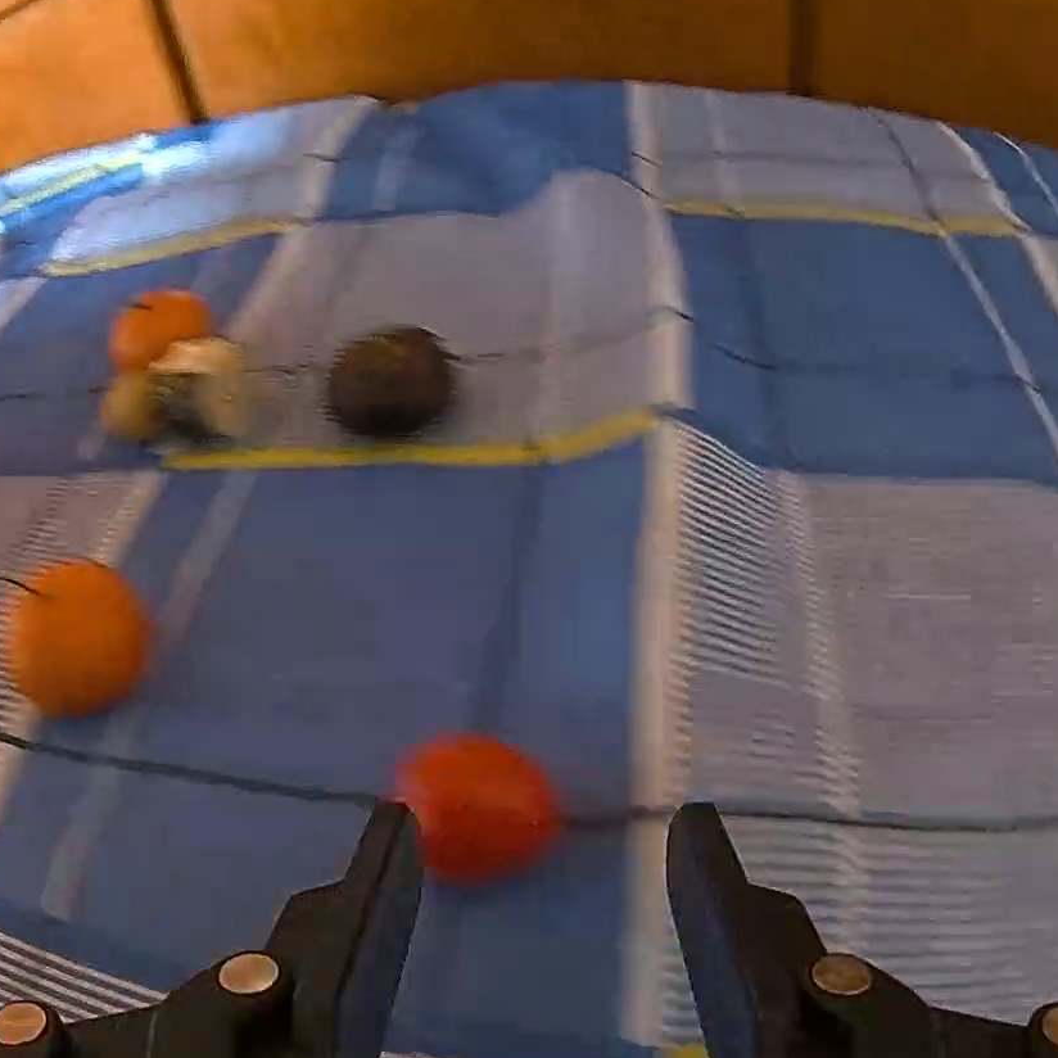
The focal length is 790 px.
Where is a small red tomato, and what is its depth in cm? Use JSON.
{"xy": [484, 808], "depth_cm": 13.9}
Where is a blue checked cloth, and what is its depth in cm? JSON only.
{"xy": [955, 507], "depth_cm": 19.8}
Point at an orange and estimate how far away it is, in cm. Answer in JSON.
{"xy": [78, 634], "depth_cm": 17.1}
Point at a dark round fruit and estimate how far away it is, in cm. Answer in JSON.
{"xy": [392, 379], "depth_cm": 22.6}
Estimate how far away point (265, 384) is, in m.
0.265
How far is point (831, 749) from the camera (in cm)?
15.6
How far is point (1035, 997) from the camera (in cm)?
12.0
